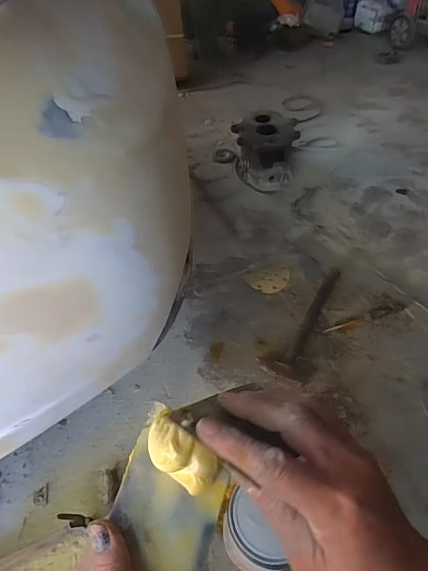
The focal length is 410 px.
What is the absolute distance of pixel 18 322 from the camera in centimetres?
38.6

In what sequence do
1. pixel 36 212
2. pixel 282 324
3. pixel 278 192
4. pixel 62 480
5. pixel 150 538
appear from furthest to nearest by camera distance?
1. pixel 278 192
2. pixel 282 324
3. pixel 62 480
4. pixel 36 212
5. pixel 150 538

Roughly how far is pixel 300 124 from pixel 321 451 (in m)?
1.930

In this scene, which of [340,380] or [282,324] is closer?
[340,380]

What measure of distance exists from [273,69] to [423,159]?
0.942m

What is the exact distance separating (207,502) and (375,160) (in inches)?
66.11

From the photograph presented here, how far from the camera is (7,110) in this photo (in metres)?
0.289

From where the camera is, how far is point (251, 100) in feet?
6.468

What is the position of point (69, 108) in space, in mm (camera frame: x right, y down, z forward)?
(-115, -141, 325)

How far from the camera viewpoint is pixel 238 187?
156.4 centimetres

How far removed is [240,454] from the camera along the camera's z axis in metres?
0.255

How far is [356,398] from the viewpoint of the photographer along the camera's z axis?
3.134ft

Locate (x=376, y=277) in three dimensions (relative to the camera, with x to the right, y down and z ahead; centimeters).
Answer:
(47.6, -2.3, 119.1)

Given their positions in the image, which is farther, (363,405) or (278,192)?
(278,192)

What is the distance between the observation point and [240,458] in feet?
0.835

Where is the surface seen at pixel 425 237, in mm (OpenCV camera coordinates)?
(696, -158, 1342)

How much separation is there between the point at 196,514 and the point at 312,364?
0.760 meters

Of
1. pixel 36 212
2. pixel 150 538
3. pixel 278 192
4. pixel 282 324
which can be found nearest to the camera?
pixel 150 538

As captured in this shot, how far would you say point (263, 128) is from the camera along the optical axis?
151.2 cm

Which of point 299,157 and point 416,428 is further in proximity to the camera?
point 299,157

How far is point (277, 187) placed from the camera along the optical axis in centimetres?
153.7

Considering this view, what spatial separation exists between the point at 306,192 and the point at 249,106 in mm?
679

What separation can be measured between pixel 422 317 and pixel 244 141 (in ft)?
2.776
